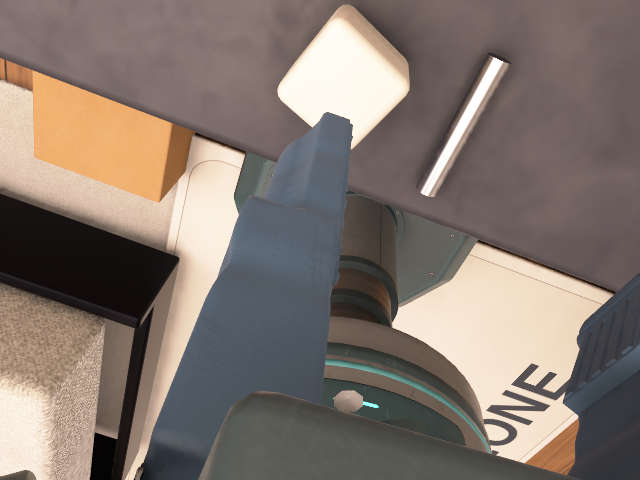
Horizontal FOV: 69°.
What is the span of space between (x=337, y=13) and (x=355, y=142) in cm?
6.1

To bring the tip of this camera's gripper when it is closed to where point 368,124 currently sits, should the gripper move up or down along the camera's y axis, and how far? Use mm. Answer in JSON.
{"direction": "up", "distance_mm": 34}

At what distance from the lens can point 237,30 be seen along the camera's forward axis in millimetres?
265

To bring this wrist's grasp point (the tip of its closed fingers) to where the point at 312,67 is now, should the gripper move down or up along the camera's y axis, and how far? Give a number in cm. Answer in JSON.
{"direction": "up", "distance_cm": 5.8}

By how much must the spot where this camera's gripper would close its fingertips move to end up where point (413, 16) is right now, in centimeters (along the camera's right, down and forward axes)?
(4.4, -9.5, 10.0)

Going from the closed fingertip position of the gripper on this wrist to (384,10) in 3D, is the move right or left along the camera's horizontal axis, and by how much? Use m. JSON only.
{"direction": "right", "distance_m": 0.029}

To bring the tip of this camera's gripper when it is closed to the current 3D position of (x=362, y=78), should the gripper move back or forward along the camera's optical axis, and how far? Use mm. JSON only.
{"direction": "forward", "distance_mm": 73}

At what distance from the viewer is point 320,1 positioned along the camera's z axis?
0.823 feet

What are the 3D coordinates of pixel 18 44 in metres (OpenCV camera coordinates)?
(-0.184, -0.120, 0.287)

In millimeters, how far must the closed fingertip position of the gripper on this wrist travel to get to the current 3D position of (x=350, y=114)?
92

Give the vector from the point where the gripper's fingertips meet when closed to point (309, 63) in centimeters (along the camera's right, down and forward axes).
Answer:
(-1.1, -6.0, 7.2)

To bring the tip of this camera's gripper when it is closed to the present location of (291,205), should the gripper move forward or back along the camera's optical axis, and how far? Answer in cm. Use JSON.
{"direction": "back", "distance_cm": 4.3}

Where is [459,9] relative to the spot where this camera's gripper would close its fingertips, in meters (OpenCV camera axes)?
(0.067, -0.096, 0.095)

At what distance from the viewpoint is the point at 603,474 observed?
9.2cm

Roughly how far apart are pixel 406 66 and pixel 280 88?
0.221 ft

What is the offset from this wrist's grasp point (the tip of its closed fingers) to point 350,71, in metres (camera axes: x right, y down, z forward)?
(0.009, -0.056, 0.072)

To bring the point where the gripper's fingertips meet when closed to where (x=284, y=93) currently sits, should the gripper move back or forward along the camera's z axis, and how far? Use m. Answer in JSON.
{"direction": "forward", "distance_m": 0.082}

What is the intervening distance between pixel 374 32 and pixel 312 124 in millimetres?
57

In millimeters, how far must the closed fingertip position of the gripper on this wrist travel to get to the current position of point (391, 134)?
149

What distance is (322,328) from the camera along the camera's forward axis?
0.074 metres
